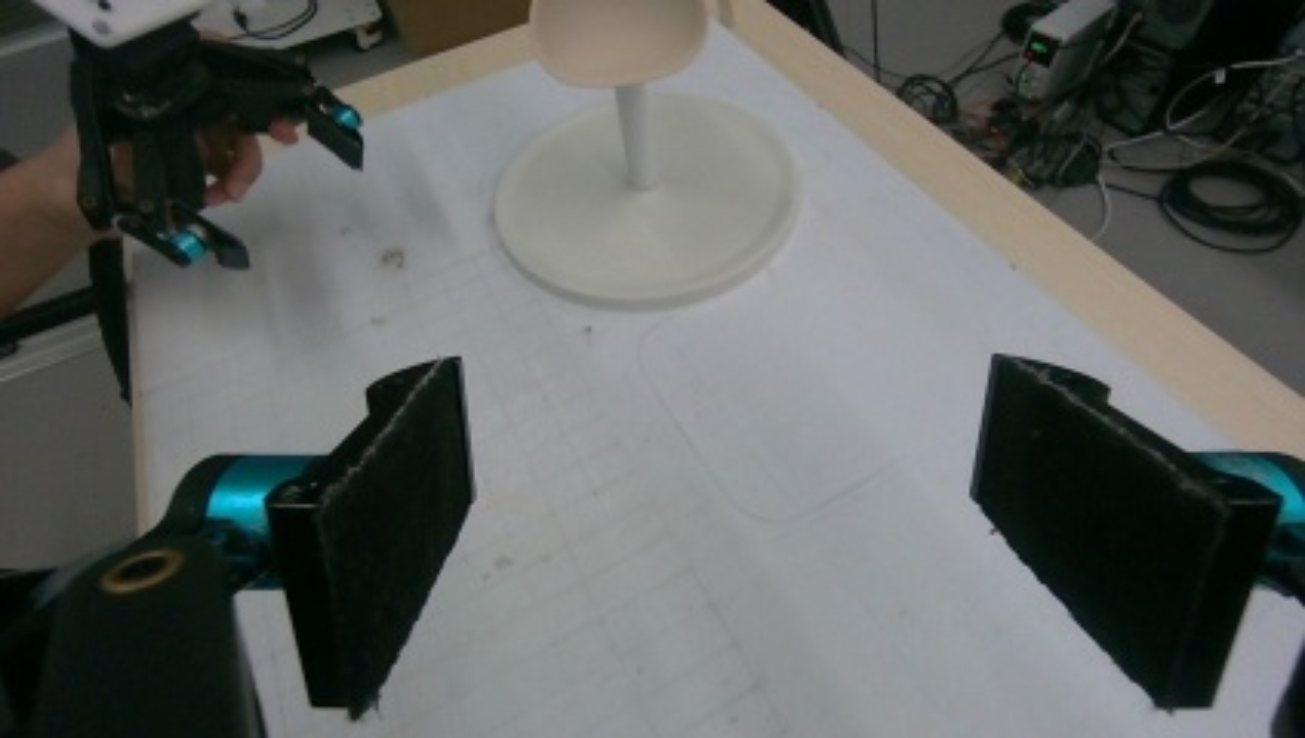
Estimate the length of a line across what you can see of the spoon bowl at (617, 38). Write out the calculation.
Real size ≈ 8.8 cm
Opposite edges: (537, 44), (703, 44)
Size in the image = 703 - 537 = 166 px
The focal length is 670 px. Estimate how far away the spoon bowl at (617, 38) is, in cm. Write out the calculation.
Distance = focal length · real size / size in the image = 670 · 8.8 / 166 = 35.5 cm
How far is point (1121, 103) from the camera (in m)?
1.365
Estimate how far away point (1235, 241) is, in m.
1.246
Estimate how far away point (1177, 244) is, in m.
1.256
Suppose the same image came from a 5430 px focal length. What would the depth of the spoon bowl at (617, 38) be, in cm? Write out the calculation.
Distance = focal length · real size / size in the image = 5430 · 8.8 / 166 = 287.9 cm
